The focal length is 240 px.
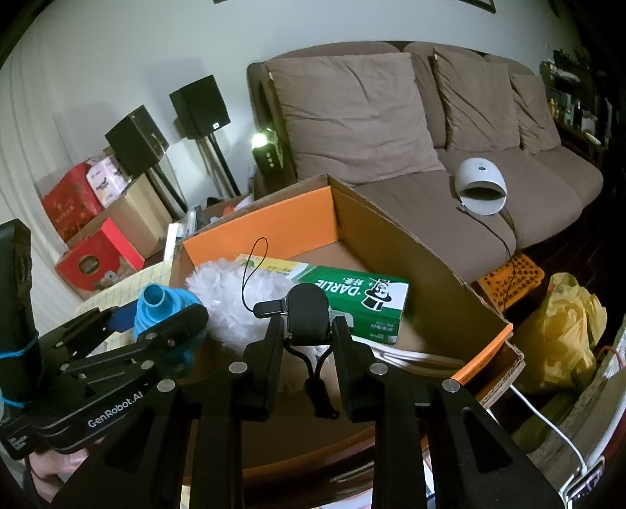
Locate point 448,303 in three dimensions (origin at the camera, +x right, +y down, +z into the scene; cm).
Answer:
(12.1, 3.8, 17.8)

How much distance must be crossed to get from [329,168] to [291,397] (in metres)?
0.658

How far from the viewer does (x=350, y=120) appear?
2.207ft

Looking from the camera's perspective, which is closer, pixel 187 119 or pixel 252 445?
pixel 252 445

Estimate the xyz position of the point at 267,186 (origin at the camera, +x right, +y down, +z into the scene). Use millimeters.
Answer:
(-94, -174, 550)

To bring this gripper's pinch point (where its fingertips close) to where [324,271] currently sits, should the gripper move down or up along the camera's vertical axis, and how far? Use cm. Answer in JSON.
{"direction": "up", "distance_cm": 2.3}

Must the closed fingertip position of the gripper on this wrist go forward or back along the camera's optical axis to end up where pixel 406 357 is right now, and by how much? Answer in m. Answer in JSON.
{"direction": "forward", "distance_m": 0.060}

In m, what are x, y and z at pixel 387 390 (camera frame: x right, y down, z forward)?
(0.025, 0.041, 0.064)

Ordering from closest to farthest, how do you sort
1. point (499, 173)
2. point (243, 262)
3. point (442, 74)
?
1. point (243, 262)
2. point (499, 173)
3. point (442, 74)

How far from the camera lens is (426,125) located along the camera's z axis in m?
0.730

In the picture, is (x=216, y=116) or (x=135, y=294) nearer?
(x=135, y=294)

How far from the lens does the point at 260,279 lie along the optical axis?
0.250 meters

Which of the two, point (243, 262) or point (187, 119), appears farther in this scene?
point (187, 119)

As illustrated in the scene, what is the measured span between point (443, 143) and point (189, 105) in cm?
100.6

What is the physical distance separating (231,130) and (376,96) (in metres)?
0.634

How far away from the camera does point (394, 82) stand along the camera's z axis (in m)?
0.652

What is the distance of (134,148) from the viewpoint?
0.601 metres

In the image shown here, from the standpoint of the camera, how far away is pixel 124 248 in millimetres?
658

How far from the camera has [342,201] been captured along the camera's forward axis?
12.85 inches

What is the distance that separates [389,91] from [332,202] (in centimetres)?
64.5

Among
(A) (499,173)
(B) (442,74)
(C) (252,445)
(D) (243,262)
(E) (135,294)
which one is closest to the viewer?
(C) (252,445)

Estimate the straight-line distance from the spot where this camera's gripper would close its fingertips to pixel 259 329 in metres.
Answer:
0.094

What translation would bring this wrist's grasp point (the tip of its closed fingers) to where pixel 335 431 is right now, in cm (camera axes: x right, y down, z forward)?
(2.4, 11.4, 4.2)

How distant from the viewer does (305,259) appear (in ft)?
1.222

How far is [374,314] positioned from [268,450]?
0.163m

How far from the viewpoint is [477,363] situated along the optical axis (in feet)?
0.340

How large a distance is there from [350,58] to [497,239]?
76.0cm
